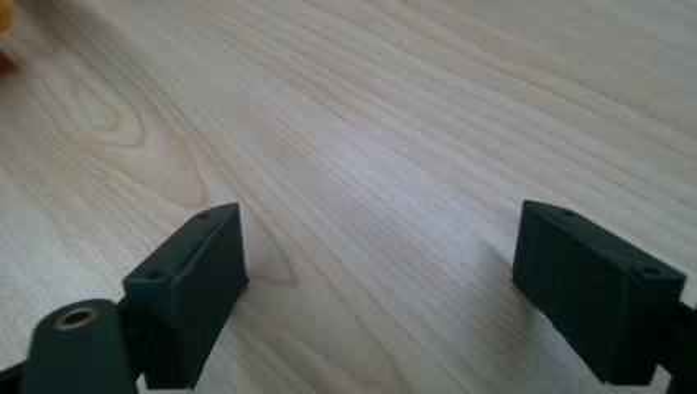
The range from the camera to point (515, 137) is 12.6 centimeters.
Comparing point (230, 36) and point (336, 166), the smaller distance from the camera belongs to point (336, 166).
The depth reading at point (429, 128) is 12.8 centimeters.
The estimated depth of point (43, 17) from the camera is 16.1 centimeters.
